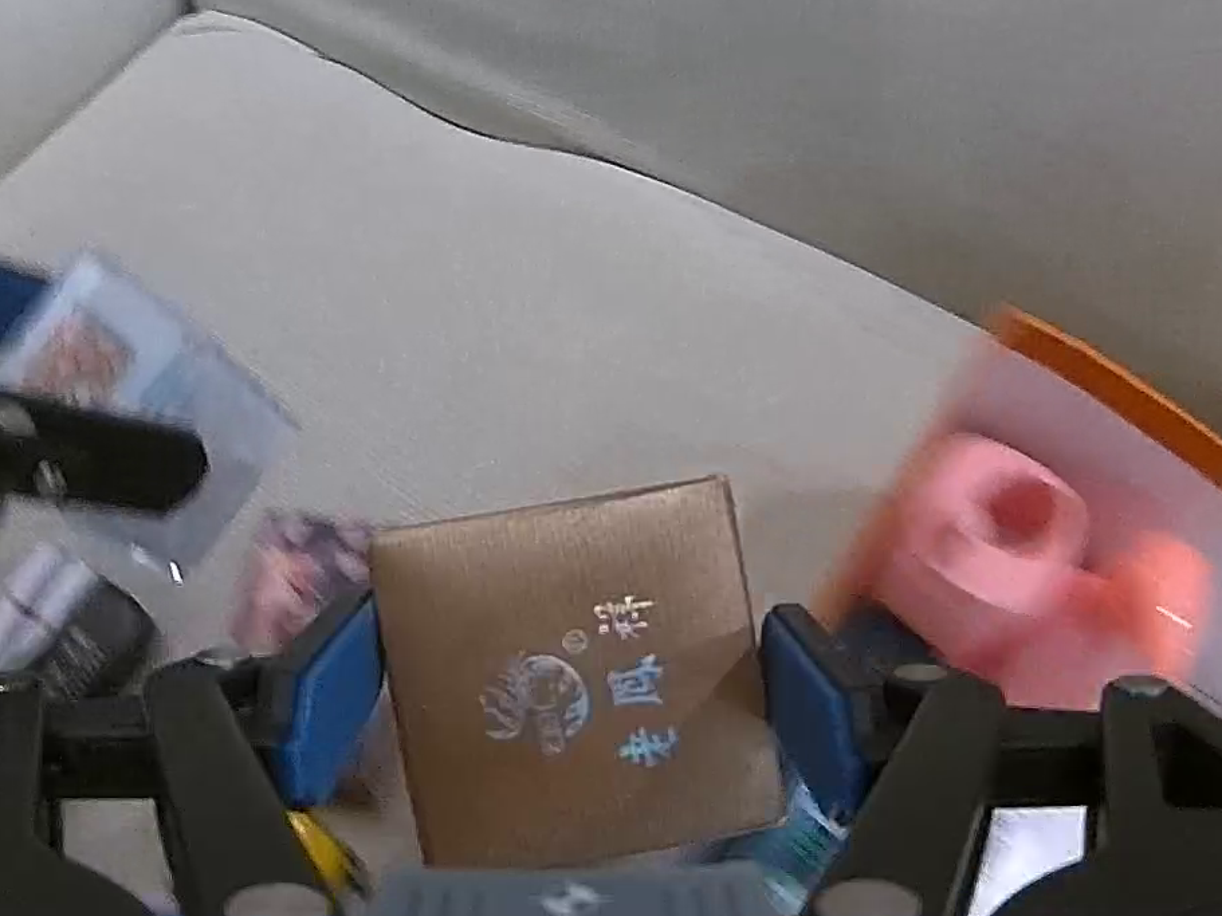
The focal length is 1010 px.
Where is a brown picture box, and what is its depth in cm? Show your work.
Location: (566, 653)
Edge pixels: (396, 713), (755, 650)
Size in the image = √((755 - 396)² + (713 - 650)²) = 364 px
Physical size ≈ 4.7 cm
Distance from the camera = focal length · physical size / size in the image = 1010 · 4.7 / 364 = 13.0 cm
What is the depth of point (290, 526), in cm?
32.9
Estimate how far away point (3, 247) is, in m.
0.43
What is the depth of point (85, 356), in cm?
17.8
